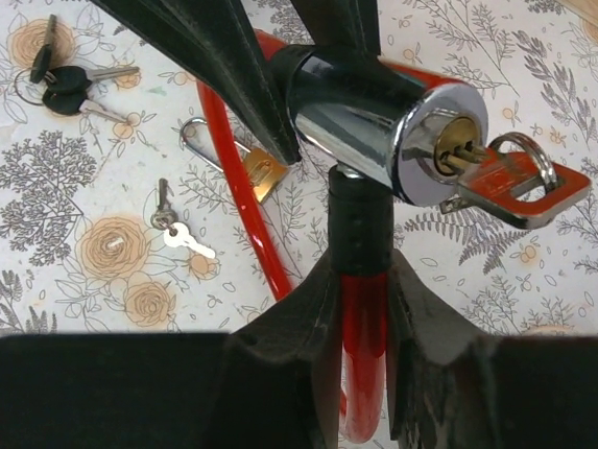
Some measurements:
Q: Looking at this frame, how far are the fingertips from the small key seen at (176, 240)? [mm]
A: 182
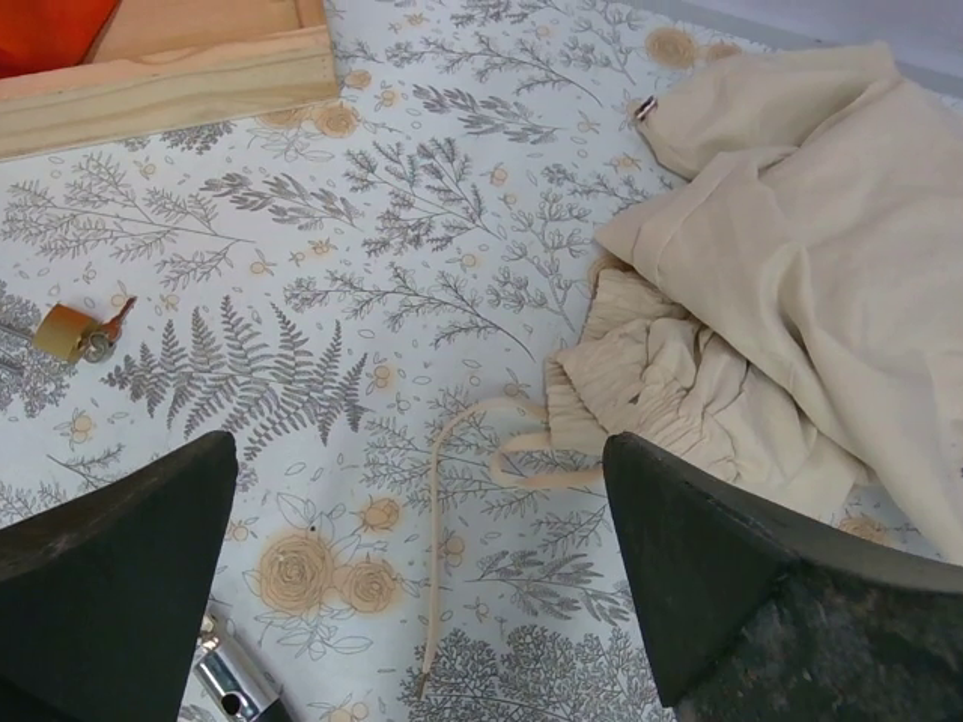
Q: Looking at this frame, how far are the fingertips from the beige cloth seen at (849, 244)? [mm]
A: 297
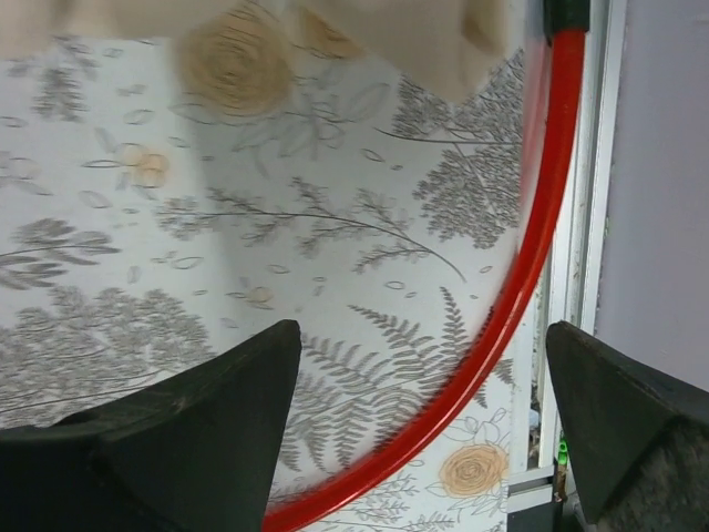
Q: Looking at this frame, how far are the fingertips from the beige garment seen at (439, 38)? [mm]
A: 83
